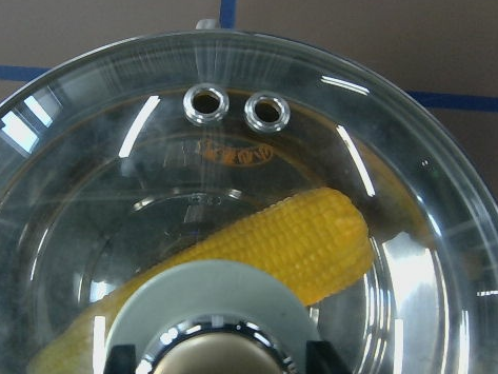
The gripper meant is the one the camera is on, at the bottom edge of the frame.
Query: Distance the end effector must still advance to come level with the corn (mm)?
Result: 67
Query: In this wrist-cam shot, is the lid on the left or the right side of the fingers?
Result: left
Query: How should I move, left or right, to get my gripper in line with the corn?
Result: right
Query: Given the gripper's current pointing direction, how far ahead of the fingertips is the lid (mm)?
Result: 70
